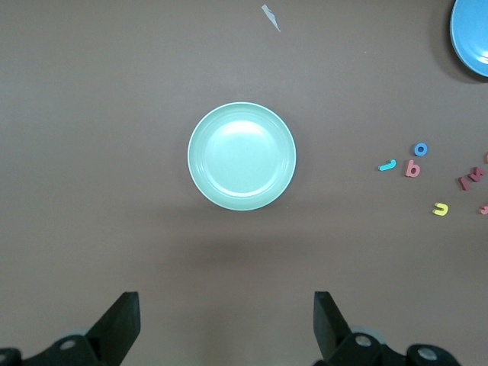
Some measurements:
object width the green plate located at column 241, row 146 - 196 mm
